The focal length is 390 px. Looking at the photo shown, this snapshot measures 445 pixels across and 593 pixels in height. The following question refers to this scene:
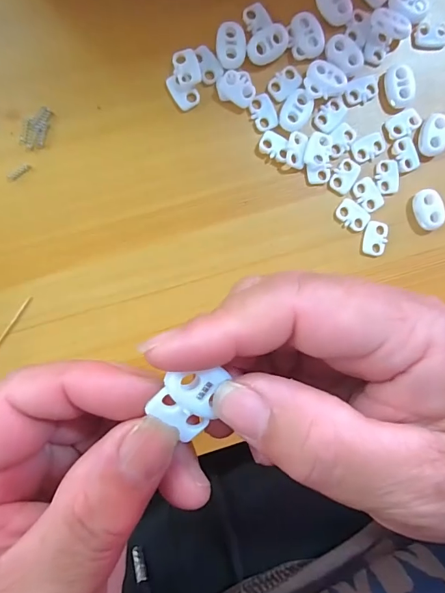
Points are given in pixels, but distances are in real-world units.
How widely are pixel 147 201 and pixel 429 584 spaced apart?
20.8 cm

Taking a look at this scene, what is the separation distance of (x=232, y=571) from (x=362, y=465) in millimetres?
134

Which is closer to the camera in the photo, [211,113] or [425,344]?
[425,344]

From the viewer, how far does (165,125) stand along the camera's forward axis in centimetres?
20.5

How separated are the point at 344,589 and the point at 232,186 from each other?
19.0 cm

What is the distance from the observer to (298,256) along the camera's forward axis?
215 millimetres

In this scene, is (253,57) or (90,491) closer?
(90,491)

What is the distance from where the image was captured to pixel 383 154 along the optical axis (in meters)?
0.21

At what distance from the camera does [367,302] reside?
3.82 inches

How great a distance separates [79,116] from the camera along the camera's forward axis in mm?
200

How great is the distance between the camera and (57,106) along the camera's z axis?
199mm

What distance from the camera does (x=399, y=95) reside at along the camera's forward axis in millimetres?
211

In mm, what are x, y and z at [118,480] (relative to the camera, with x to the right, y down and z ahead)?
(-28, 49, 105)

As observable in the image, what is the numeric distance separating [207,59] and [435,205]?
14.3cm

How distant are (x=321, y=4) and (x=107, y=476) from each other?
237mm

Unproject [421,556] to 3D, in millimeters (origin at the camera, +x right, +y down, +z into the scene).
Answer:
(84, 110, 167)

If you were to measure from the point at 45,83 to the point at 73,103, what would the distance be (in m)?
0.02

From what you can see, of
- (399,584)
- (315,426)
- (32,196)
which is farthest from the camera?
(32,196)

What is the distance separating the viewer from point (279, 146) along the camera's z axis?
0.21m

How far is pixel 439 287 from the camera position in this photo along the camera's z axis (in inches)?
8.93

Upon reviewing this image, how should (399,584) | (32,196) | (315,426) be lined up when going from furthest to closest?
(32,196) > (399,584) > (315,426)

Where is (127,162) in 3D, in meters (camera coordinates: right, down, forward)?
(-0.049, -0.069, 0.204)
